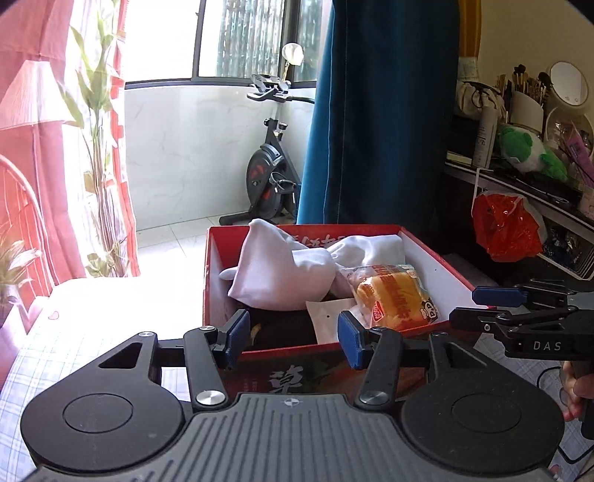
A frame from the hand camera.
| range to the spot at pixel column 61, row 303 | 35.6 cm. |
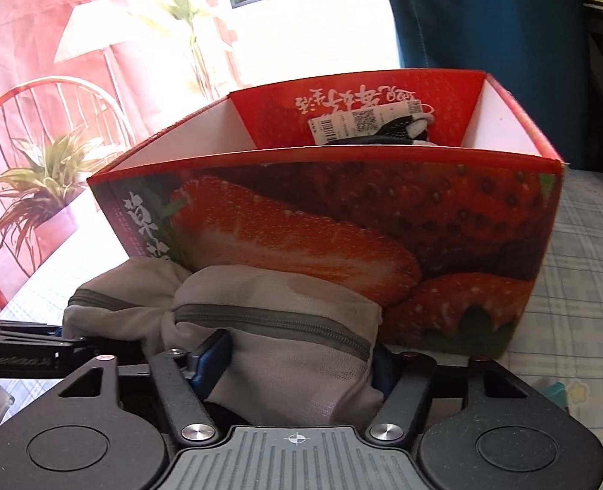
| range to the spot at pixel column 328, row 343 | 12.0 cm. |
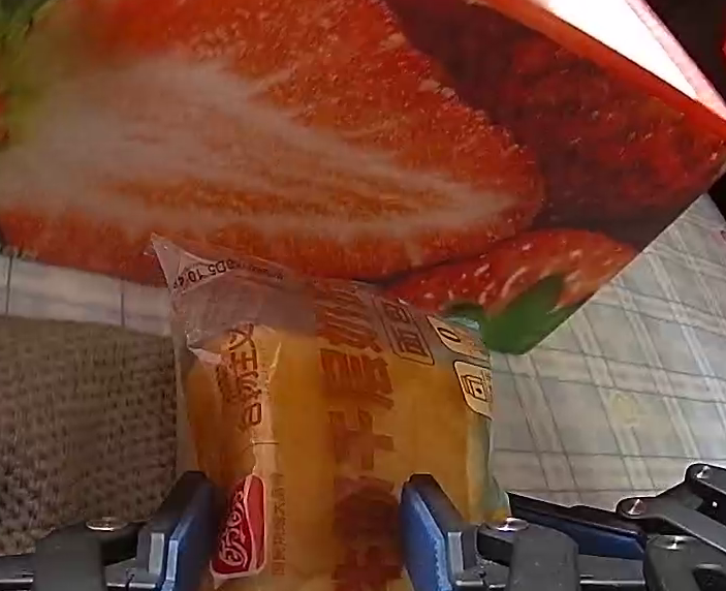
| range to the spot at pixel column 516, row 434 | 28.2 cm. |
